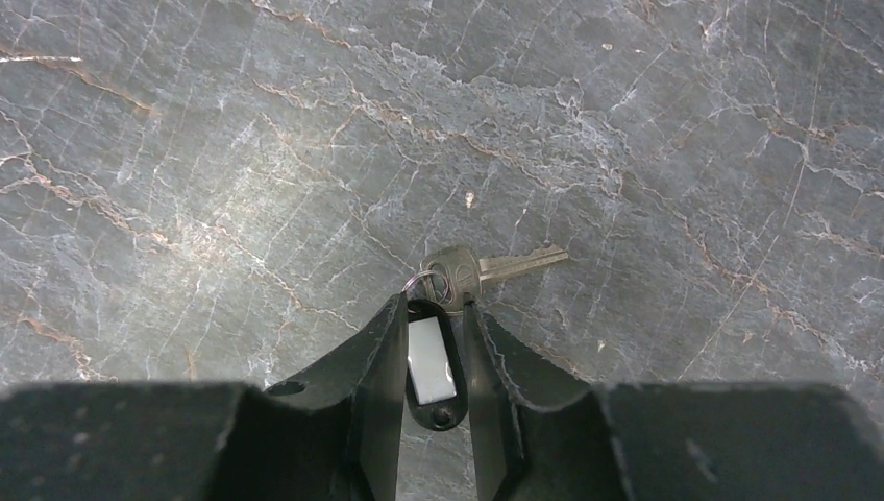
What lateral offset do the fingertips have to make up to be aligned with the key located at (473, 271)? 1.4 centimetres right.
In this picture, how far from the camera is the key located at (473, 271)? 16.2 centimetres.
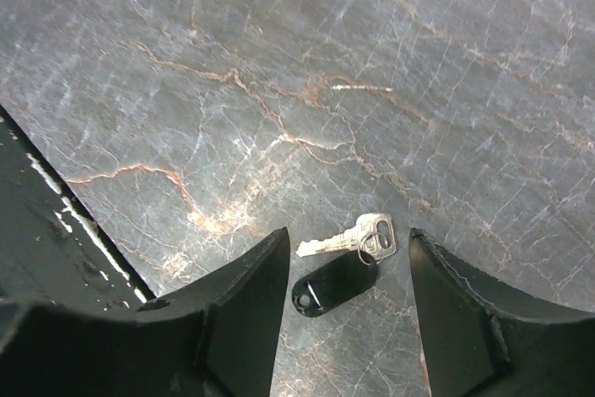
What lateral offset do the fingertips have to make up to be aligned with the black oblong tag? 0.3 centimetres left.
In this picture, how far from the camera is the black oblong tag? 19.1 centimetres.
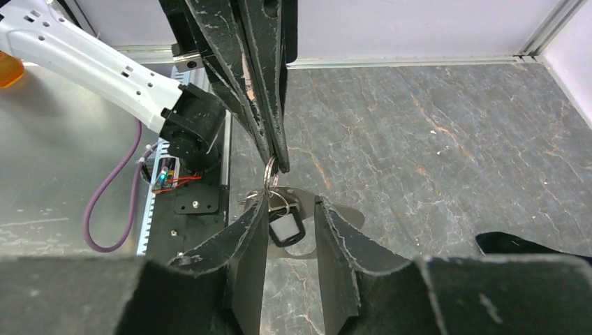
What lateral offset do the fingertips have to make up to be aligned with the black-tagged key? 0.6 centimetres left.
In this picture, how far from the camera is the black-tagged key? 16.5 centimetres.
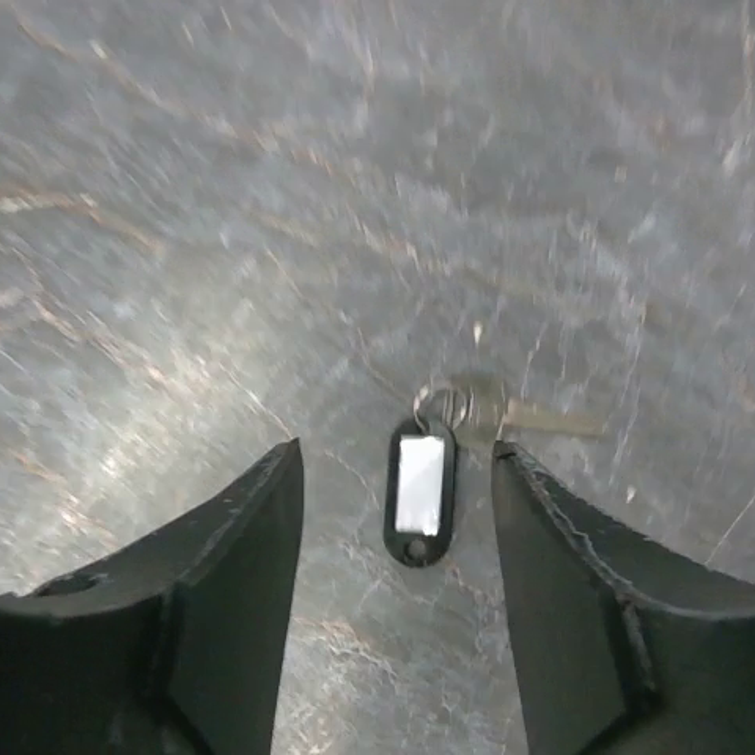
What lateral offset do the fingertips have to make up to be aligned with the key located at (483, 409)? 2.8 centimetres right.
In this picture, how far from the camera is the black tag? 22.0 centimetres.
